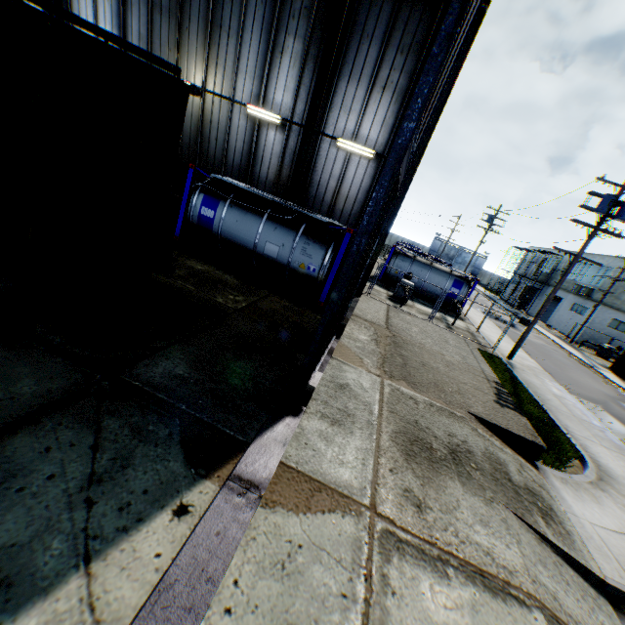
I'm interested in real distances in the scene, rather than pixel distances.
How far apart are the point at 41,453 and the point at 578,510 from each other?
993cm

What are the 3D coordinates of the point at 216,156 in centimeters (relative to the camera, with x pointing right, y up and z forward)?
(-467, 757, 1519)

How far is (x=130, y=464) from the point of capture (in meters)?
3.68

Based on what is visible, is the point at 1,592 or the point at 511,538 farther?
the point at 511,538

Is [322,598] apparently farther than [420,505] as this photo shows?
No

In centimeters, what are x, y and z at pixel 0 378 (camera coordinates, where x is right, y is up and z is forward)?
(-409, -86, 410)

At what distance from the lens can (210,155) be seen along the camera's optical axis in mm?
15258

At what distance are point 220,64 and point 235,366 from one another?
13.8 metres

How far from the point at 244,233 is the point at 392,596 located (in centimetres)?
1131

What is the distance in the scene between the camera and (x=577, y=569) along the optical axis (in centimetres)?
540

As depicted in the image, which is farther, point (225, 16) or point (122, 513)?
point (225, 16)

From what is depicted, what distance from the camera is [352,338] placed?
32.9 feet

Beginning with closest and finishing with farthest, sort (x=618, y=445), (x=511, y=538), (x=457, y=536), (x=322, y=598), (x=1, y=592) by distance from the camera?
(x=1, y=592)
(x=322, y=598)
(x=457, y=536)
(x=511, y=538)
(x=618, y=445)

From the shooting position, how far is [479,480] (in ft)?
18.9

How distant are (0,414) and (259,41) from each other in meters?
15.0

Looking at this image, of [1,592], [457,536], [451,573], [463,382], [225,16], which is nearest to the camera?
[1,592]

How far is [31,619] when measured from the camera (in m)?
2.34

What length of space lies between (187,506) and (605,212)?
19.1 m

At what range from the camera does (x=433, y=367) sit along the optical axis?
1027cm

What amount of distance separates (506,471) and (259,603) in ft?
19.6

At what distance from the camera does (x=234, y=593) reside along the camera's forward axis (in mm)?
2930

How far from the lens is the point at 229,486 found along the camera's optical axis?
3.83 m

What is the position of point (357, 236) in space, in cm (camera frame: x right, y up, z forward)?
(68, 113, 466)
